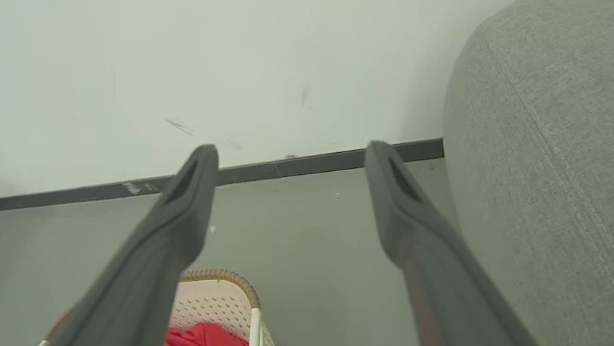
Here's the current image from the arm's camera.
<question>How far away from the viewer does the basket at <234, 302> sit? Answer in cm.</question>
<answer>Depth: 48.9 cm.</answer>
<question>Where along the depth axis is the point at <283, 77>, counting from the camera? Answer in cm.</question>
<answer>It's 59.0 cm away.</answer>
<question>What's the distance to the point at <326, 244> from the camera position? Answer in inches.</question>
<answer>25.0 in, roughly.</answer>
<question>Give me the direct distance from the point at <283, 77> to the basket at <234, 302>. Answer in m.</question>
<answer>Around 0.338 m.</answer>
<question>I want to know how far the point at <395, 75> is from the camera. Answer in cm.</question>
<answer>The depth is 57.2 cm.</answer>
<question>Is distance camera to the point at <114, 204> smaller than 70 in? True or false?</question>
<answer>true</answer>
